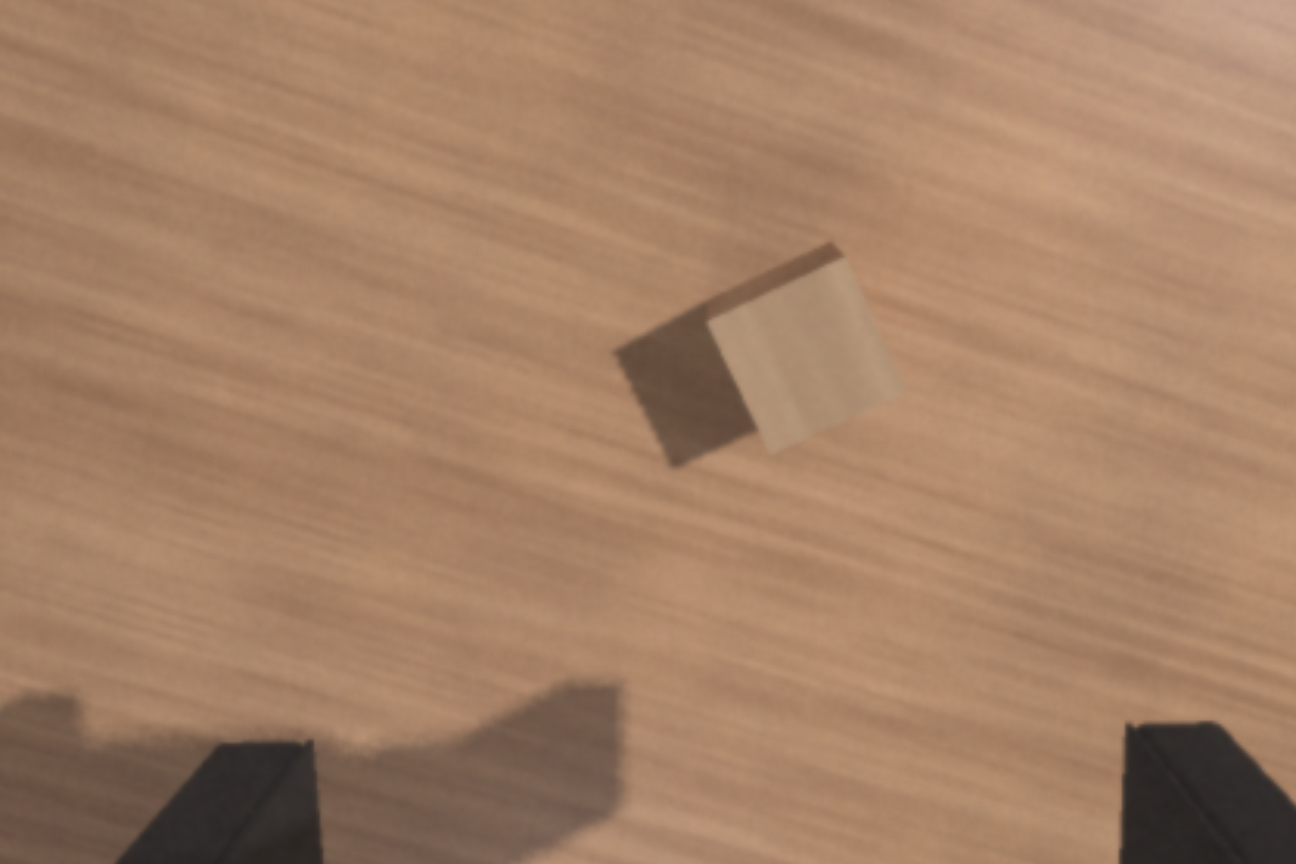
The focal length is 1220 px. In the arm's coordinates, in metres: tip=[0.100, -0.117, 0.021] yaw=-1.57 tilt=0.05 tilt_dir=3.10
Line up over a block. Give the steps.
Block: pixel (803, 346)
Spot straight below the gripper: (716, 530)
Error right in the picture ≈ 0.013 m
Error up in the picture ≈ 0.034 m
Picture right, in the arm's axes = (cos(yaw), sin(yaw)) = (cos(-1.57), sin(-1.57)) = (0.001, -1.000)
Picture up, in the arm's axes = (-sin(yaw), cos(yaw)) = (1.000, 0.001)
Move = error right * picture right + error up * picture up = 0.013 * (0.001, -1.000) + 0.034 * (1.000, 0.001) = (0.034, -0.013) m
New position = tip + move = (0.100, -0.117) + (0.034, -0.013) = (0.134, -0.130) m
Distance to move = sqrt(0.034^2 + (-0.013)^2) = 0.036 m
Already lined up (within 0.02 m)? 0.036 >= 0.02, so no
